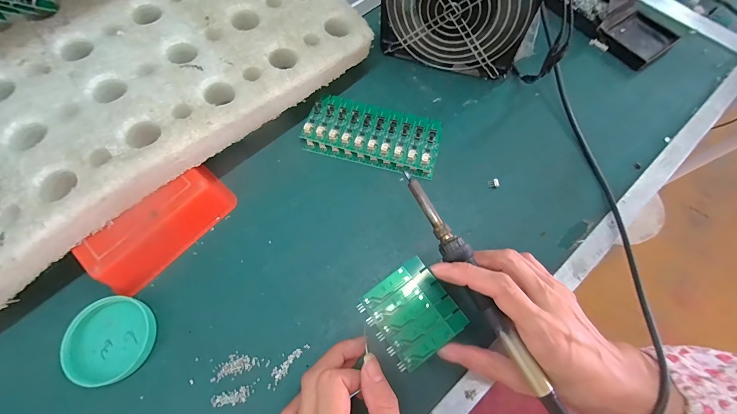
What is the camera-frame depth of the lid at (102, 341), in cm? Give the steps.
Edges: (61, 340), (155, 340)
True span across the line of sight ≈ 7.7 cm
Apparent span = 155 - 61 = 94 px
Focal length ≈ 320 px
Distance = focal length * true span / apparent span = 320 * 7.7 / 94 = 26.2 cm
